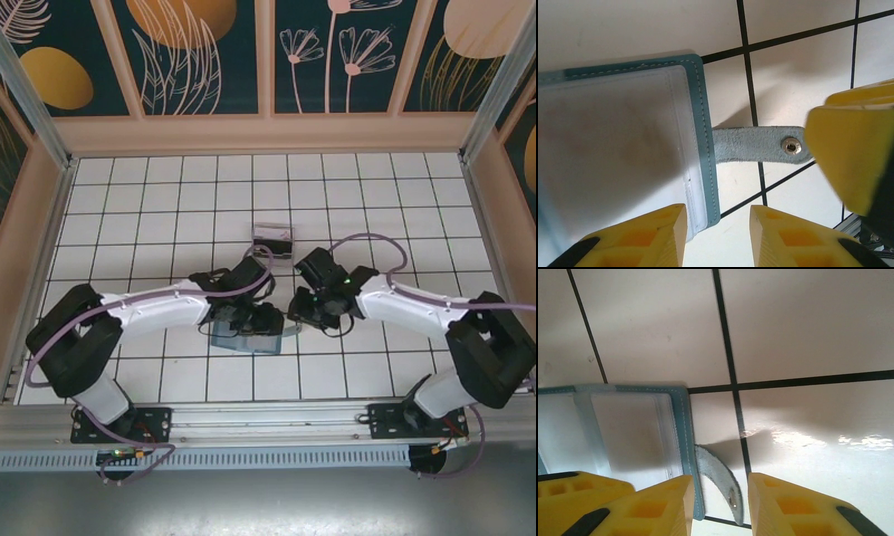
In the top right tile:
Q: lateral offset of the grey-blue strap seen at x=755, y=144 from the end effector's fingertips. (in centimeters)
right: 2 cm
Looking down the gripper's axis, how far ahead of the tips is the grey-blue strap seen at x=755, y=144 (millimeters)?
38 mm
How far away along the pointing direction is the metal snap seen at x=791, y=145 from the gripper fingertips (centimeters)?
3 cm
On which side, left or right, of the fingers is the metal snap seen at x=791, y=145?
right
